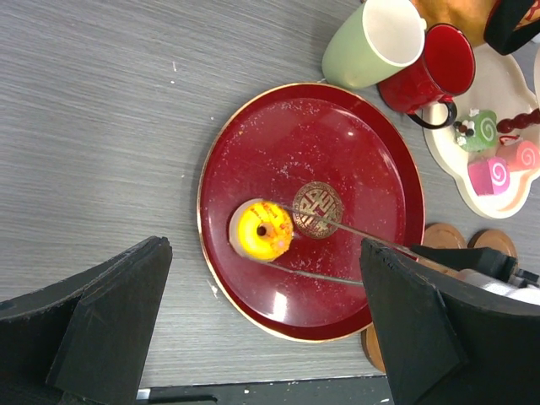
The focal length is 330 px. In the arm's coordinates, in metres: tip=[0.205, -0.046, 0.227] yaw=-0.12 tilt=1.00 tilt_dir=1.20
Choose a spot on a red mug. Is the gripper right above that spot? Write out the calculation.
Red mug: at (441, 75)
Spot straight below the gripper: (190, 237)
Error right in the image ~ 0.314 m
Error up in the image ~ 0.211 m
Image right, in the arm's axes = (cos(yaw), sin(yaw)) = (cos(-0.12), sin(-0.12)) = (0.993, -0.120)
Image up, in the arm's axes = (-sin(yaw), cos(yaw)) = (0.120, 0.993)
Move = error right * image right + error up * image up = 0.314 * (0.993, -0.120) + 0.211 * (0.120, 0.993) = (0.337, 0.172) m
New position = tip + move = (0.205, -0.046) + (0.337, 0.172) = (0.542, 0.126) m
Distance to move = sqrt(0.337**2 + 0.172**2) = 0.378 m
Lined up (within 0.02 m)? 0.378 >= 0.02, so no
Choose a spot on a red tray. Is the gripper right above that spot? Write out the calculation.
Red tray: at (306, 147)
Spot straight below the gripper: (190, 237)
Error right in the image ~ 0.136 m
Error up in the image ~ 0.108 m
Image right, in the arm's axes = (cos(yaw), sin(yaw)) = (cos(-0.12), sin(-0.12)) = (0.993, -0.120)
Image up, in the arm's axes = (-sin(yaw), cos(yaw)) = (0.120, 0.993)
Move = error right * image right + error up * image up = 0.136 * (0.993, -0.120) + 0.108 * (0.120, 0.993) = (0.148, 0.091) m
New position = tip + move = (0.205, -0.046) + (0.148, 0.091) = (0.353, 0.045) m
Distance to move = sqrt(0.148**2 + 0.091**2) = 0.174 m
Lined up (within 0.02 m)? 0.174 >= 0.02, so no
